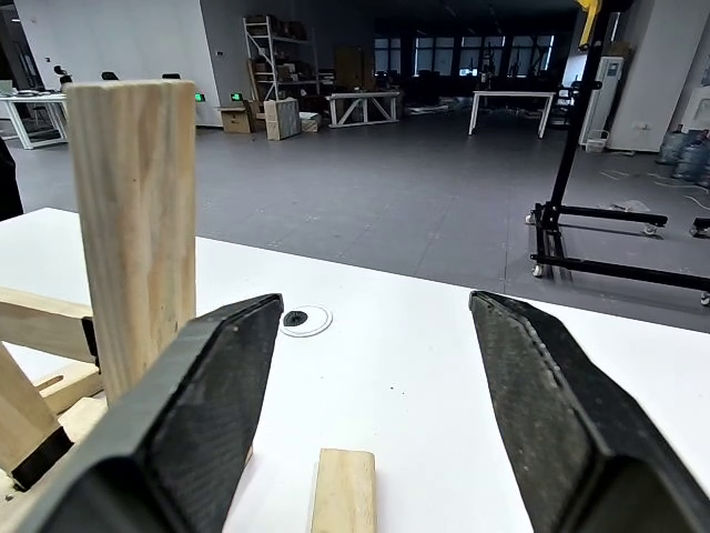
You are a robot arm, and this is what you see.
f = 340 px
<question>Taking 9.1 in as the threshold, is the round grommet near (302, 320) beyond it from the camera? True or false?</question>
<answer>true</answer>
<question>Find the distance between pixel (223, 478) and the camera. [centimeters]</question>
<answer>around 6.8 cm</answer>
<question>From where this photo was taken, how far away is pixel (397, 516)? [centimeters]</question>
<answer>around 20.7 cm</answer>
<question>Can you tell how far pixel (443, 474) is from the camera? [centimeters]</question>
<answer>around 22.8 cm</answer>
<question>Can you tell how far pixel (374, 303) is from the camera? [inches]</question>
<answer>around 15.8 in</answer>
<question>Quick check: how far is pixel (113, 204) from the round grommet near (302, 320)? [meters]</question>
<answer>around 0.278 m</answer>
